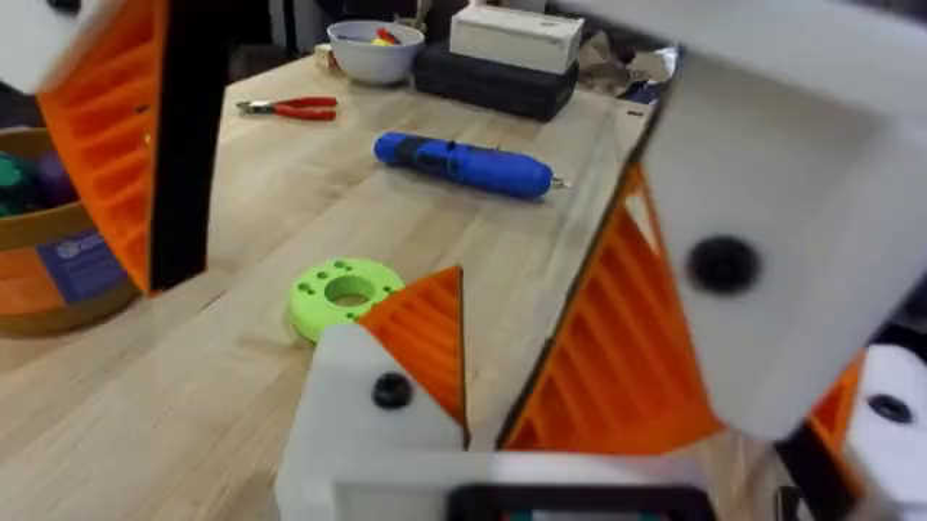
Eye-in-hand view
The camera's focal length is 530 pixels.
checking depth order, the screwdriver at pixel (464, 162) or the green disc at pixel (346, 294) nearer the camera?
A: the green disc B: the screwdriver
Answer:
A
What's your best estimate of how long the screwdriver at pixel (464, 162) is?
A: 207 millimeters B: 108 millimeters
Answer:
A
How wide must the gripper open to fit around the screwdriver at pixel (464, 162)?
A: 44 millimeters B: 23 millimeters
Answer:
A
Can you tell how far the white bowl at pixel (372, 48) is from the camera?
A: 786 millimeters B: 418 millimeters
Answer:
A
